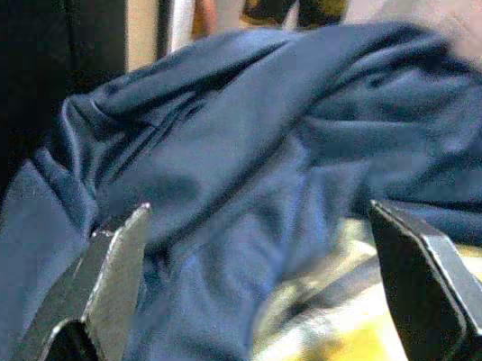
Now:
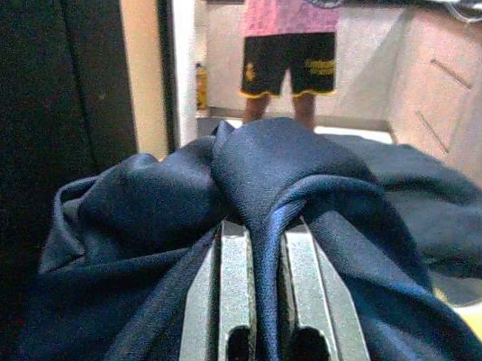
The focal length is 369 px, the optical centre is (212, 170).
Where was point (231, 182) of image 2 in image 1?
moved
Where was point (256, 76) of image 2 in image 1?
[261, 1]
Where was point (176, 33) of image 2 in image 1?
out of view
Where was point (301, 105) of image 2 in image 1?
hidden
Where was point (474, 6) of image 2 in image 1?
out of view
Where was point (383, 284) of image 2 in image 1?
on the gripper
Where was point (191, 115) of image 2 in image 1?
[184, 36]
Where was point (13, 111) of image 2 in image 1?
out of view
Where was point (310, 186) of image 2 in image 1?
moved
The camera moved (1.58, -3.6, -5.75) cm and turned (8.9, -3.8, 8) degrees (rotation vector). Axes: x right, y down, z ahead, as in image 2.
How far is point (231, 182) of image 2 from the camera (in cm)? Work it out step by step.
In image 1: it moved, so can't triangulate
Depth: about 9.7 cm
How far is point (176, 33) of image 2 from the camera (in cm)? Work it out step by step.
In image 1: out of view, so can't triangulate
Depth: about 97.7 cm
